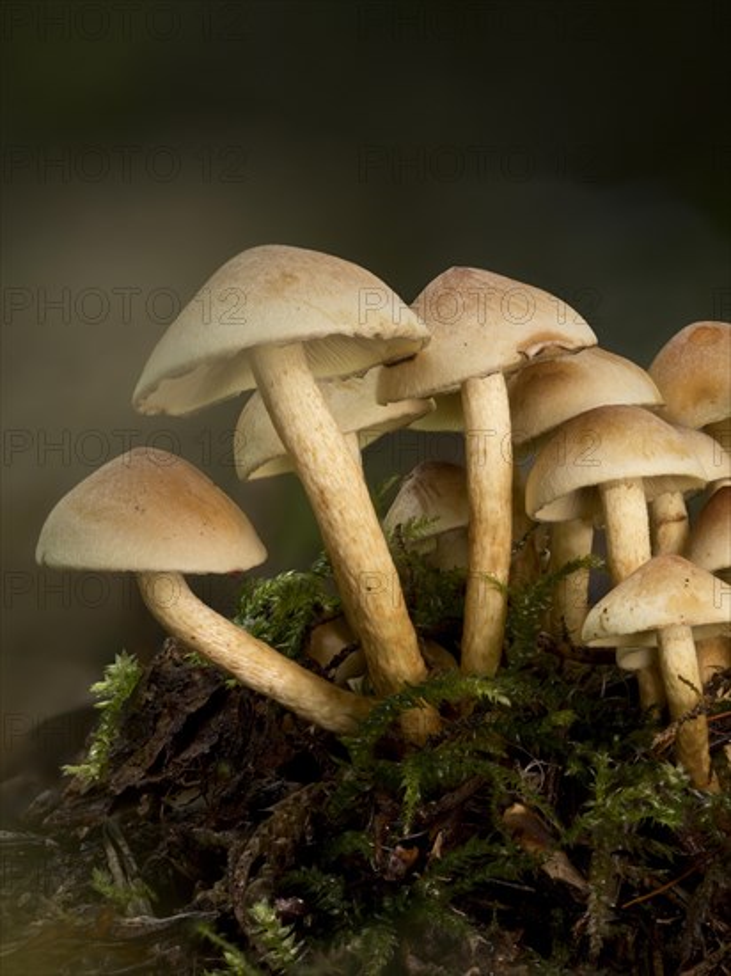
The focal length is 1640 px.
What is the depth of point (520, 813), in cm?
24.5
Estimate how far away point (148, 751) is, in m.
0.295
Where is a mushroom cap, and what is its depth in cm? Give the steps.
Pixel: (279, 320)
Opposite edges: (148, 362), (396, 295)
Size in pixels = √((396 - 148)² + (362 - 295)²) = 257 px
Actual size ≈ 3.7 cm
Depth = focal length · actual size / size in pixels = 1640 · 3.7 / 257 = 23.6 cm
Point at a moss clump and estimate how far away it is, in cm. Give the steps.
Pixel: (109, 716)
Opposite edges: (86, 781), (126, 653)
Size in pixels = √((126 - 86)² + (781 - 653)²) = 134 px
Actual size ≈ 2.5 cm
Depth = focal length · actual size / size in pixels = 1640 · 2.5 / 134 = 30.6 cm
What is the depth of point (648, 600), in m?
0.238
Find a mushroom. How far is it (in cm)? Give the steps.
Pixel: (286, 359)
Opposite edges: (243, 252), (432, 724)
Size in pixels = √((432 - 243)² + (724 - 252)²) = 508 px
Actual size ≈ 7.8 cm
Depth = focal length · actual size / size in pixels = 1640 · 7.8 / 508 = 25.2 cm
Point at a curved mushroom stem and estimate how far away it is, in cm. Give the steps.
Pixel: (341, 515)
Opposite edges: (277, 348), (405, 685)
Size in pixels = √((405 - 277)² + (685 - 348)²) = 360 px
Actual size ≈ 5.6 cm
Depth = focal length · actual size / size in pixels = 1640 · 5.6 / 360 = 25.5 cm
